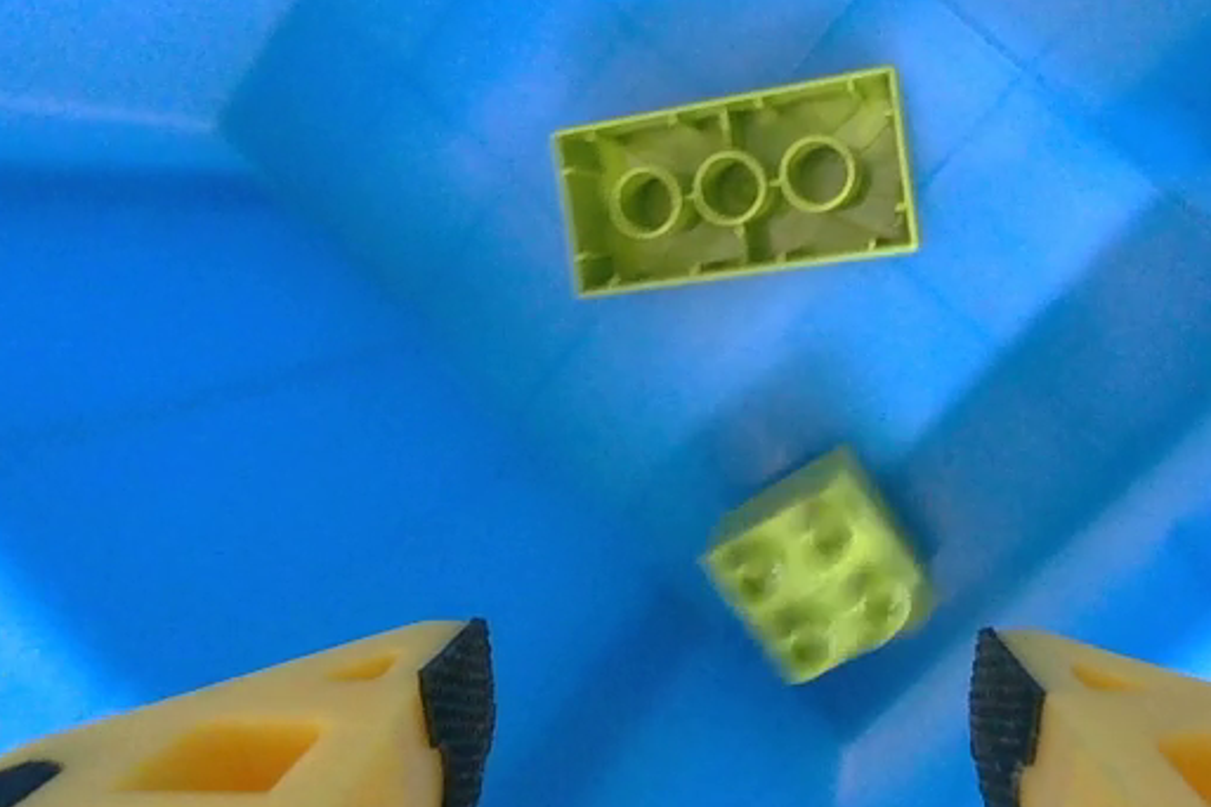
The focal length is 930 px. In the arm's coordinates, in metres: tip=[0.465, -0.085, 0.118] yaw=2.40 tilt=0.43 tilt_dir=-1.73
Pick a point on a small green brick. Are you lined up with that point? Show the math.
Small green brick: pixel (810, 562)
Going straight down, the gripper lands at: (839, 473)
Offset right in the picture ≈ -0.004 m
Offset up in the picture ≈ -0.016 m
Picture right, in the arm's axes = (cos(yaw), sin(yaw)) = (cos(2.40), sin(2.40)) = (-0.737, 0.675)
Picture up, in the arm's axes = (-sin(yaw), cos(yaw)) = (-0.675, -0.737)
Move = offset right · picture right + offset up · picture up = -0.004 · (-0.737, 0.675) + (-0.016) · (-0.675, -0.737) = (0.014, 0.009) m
Target = tip + move = (0.465, -0.085) + (0.014, 0.009) = (0.479, -0.076) m
Distance to move = √(0.014² + 0.009²) = 0.017 m
Lined up (within 0.02 m)? 0.017 < 0.02, so yes
